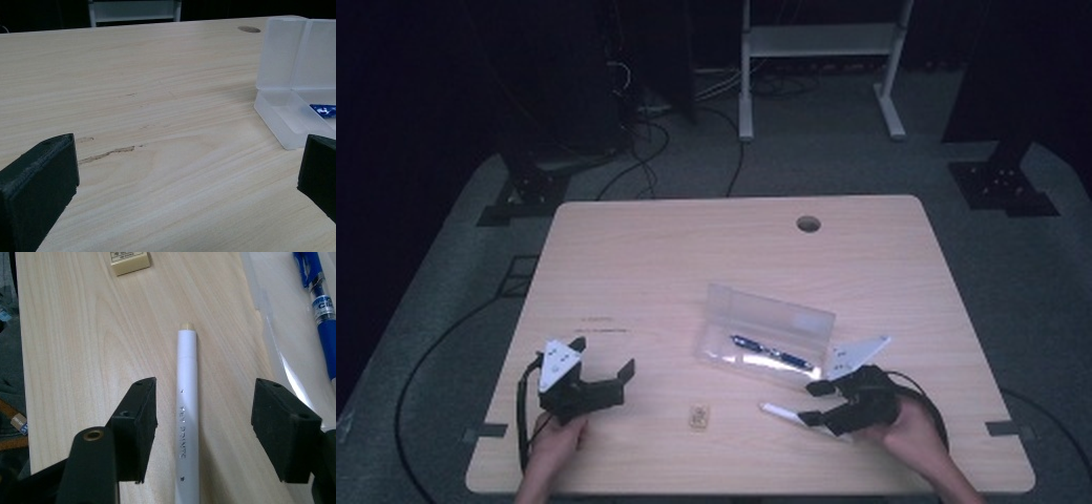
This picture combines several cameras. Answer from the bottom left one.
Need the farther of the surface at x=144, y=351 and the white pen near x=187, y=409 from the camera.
The surface at x=144, y=351

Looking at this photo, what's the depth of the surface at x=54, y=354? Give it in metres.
Approx. 0.179 metres

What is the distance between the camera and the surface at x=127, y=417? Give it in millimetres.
Approx. 70 millimetres

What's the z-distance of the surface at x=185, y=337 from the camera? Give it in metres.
Approx. 0.150 metres

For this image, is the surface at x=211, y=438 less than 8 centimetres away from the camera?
No

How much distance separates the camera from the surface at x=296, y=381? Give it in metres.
Approx. 0.137 metres

